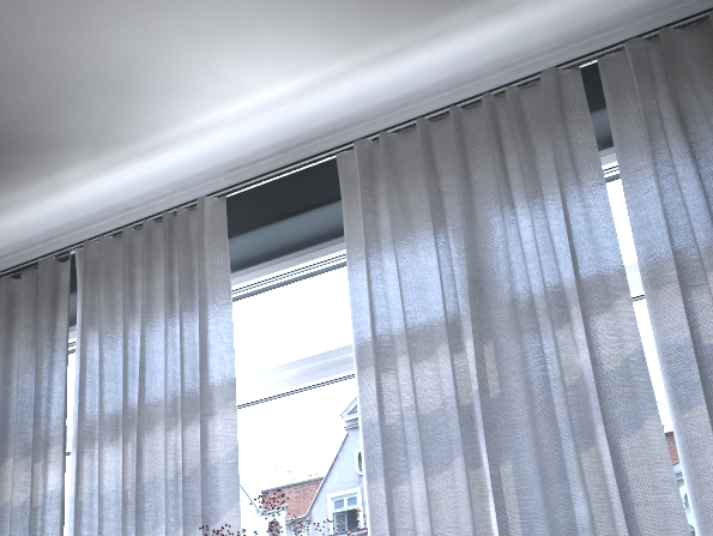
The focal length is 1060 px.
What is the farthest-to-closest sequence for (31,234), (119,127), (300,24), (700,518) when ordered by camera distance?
(31,234) → (119,127) → (300,24) → (700,518)

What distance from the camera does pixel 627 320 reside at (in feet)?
9.57

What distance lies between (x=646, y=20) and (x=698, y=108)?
0.56 m

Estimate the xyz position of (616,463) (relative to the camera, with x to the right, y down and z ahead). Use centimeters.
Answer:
(67, 50, 270)

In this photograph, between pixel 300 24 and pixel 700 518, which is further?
pixel 300 24

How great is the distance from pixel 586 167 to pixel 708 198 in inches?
15.4

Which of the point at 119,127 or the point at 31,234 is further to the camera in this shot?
the point at 31,234

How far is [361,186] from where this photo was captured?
3459mm

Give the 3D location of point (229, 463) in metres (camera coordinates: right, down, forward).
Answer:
(-0.40, 0.62, 3.31)

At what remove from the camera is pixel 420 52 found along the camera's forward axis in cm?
355

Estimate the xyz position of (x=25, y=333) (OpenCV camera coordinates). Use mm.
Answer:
(-1242, 247, 3954)

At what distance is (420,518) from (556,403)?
1.63ft

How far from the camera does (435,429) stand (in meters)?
2.99

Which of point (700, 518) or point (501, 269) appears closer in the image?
point (700, 518)

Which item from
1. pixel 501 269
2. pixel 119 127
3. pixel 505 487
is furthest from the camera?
pixel 119 127

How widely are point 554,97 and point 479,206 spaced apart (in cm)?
39

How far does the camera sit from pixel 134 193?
411cm

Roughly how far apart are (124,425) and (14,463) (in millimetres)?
518

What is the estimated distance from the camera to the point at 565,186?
10.2 ft

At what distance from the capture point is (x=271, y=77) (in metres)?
3.59

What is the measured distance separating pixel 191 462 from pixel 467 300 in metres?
1.01

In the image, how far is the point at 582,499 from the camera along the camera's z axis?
8.98 feet

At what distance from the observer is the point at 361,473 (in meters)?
3.52
